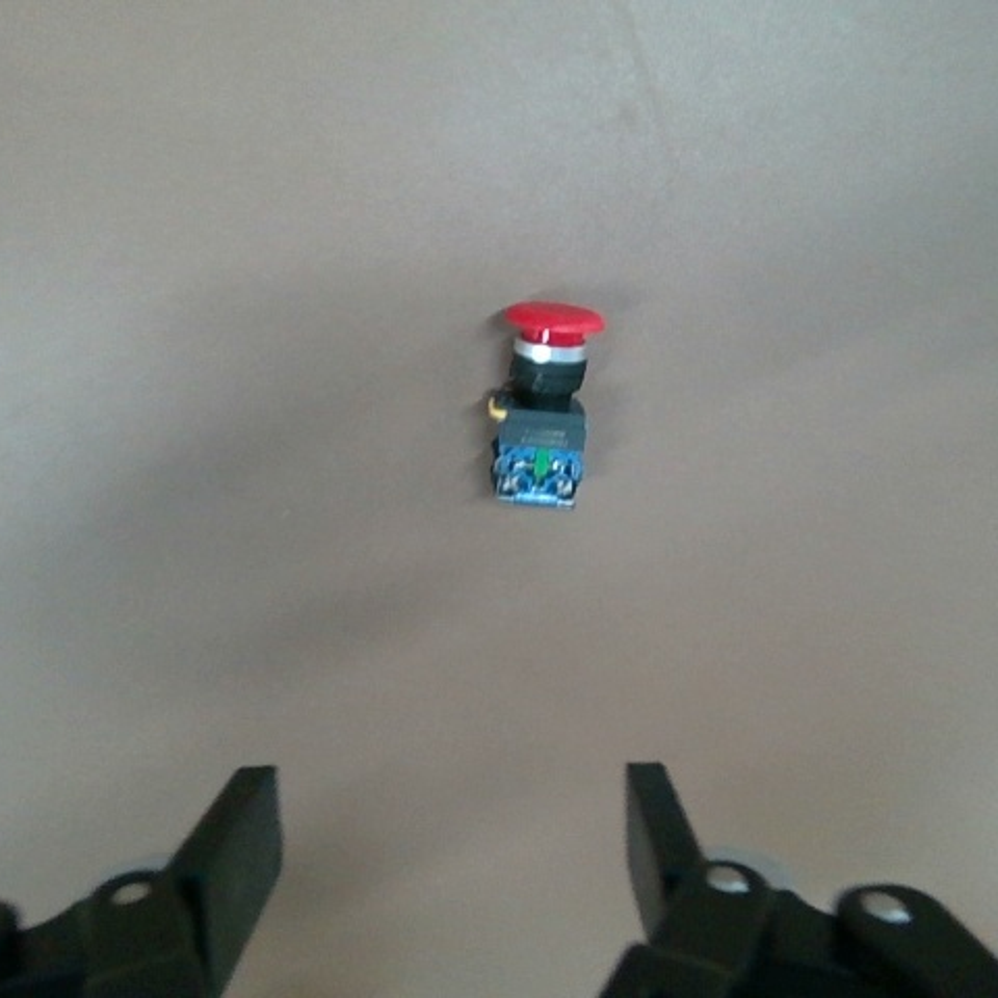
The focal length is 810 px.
In the camera picture, the jaws need to travel toward the red-capped button by going up.
The distance from the camera to the red-capped button is 31 centimeters.
Compared with the jaws, the red-capped button is off to the right.
